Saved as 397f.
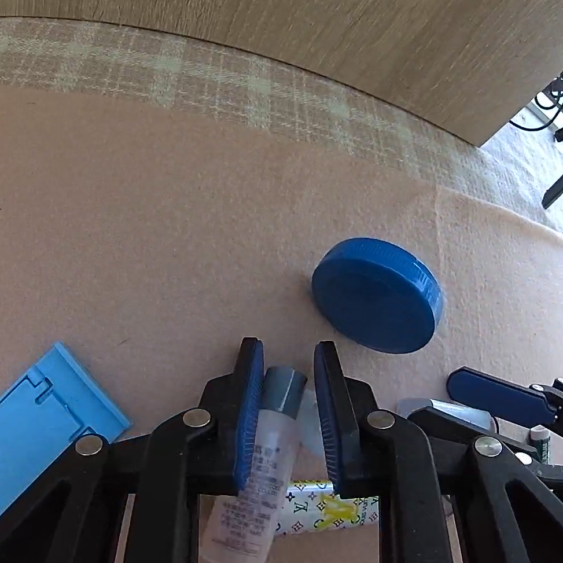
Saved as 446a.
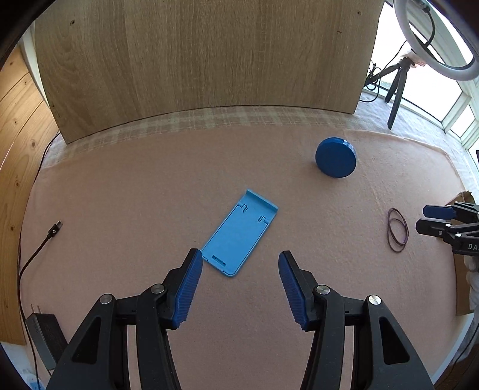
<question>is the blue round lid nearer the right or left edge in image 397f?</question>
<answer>right</answer>
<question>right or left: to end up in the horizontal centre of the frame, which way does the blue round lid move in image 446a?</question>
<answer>left</answer>
